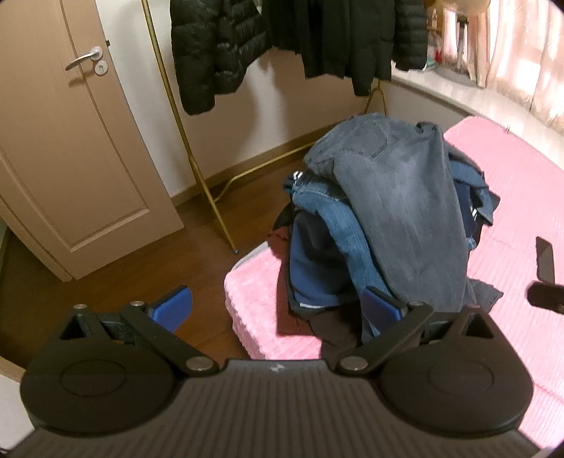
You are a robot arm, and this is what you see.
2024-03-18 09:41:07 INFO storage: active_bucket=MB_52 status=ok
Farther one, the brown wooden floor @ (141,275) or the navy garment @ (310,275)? brown wooden floor
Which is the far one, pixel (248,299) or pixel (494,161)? pixel (494,161)
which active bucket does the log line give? the active bucket in the log line is MB_52.
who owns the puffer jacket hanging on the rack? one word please unknown
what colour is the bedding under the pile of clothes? light pink
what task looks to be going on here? sorting or tidying clothes
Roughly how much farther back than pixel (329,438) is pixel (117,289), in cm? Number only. 113.3
